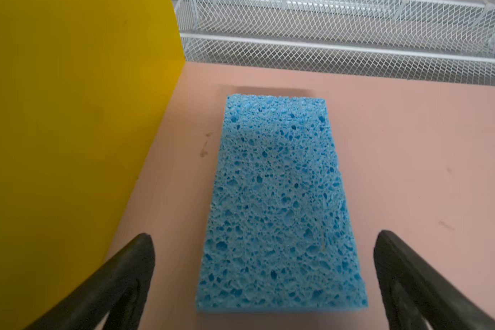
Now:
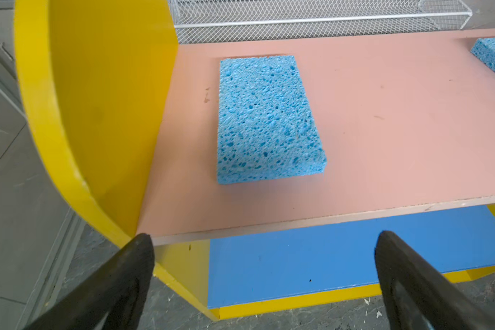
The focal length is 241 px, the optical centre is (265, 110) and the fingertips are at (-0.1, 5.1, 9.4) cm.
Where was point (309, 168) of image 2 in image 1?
[339, 310]
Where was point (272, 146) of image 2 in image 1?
[284, 258]
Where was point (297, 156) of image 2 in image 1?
[322, 287]
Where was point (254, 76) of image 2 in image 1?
[269, 126]
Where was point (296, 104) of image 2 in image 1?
[324, 184]
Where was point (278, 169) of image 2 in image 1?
[290, 307]
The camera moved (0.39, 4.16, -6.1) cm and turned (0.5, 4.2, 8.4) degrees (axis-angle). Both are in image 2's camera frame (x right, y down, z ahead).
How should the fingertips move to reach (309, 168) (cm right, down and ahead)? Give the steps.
Same point in image 1: (339, 310)
Lens distortion: small
Without the rotation = (339, 310) rotated by (-0.5, -4.2, -8.4) degrees = (348, 297)
Disparity in y = 297 − 168 = 129 px
Pixels from centre = 297 − 110 = 187 px
Depth = (focal length × move down − pixels from centre × move ahead) / disparity = (241 × 4.16 − 187 × (-6.1)) / 129 = (1002.56 − (-1140.7)) / 129 = 2143.26 / 129 = 16.6 cm
Right of the camera ≈ 3.0 cm
Down from the camera ≈ 3.7 cm
From the fingertips = (right, down, depth) − fingertips = (3.0, 3.7, 16.6) − (-0.1, 5.1, 9.4) = (3.1, -1.4, 7.2) cm
Between the fingers? no
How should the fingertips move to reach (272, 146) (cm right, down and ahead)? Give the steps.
Same point in image 1: (284, 258)
Lens distortion: small
Without the rotation = (284, 258) rotated by (-0.5, -4.2, -8.4) degrees = (288, 257)
Disparity in y = 257 − 146 = 111 px
Pixels from centre = 257 − 110 = 147 px
Depth = (focal length × move down − pixels from centre × move ahead) / disparity = (241 × 4.16 − 147 × (-6.1)) / 111 = (1002.56 − (-896.7)) / 111 = 1899.26 / 111 = 17.1 cm
Right of the camera ≈ 0.5 cm
Down from the camera ≈ 2.3 cm
From the fingertips = (right, down, depth) − fingertips = (0.5, 2.3, 17.1) − (-0.1, 5.1, 9.4) = (0.6, -2.8, 7.7) cm
Between the fingers? no
